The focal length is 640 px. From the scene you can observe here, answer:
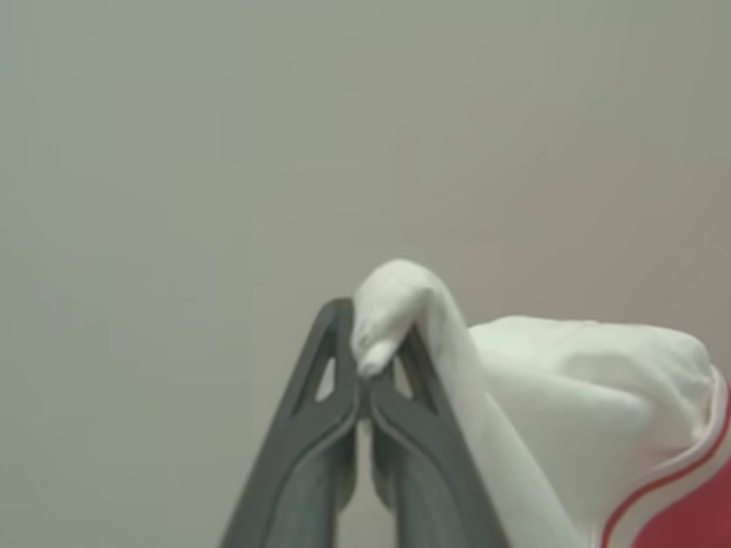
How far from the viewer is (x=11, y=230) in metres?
0.30

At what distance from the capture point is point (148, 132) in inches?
11.74

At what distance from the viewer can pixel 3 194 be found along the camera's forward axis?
0.969 ft

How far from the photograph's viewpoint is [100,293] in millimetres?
316
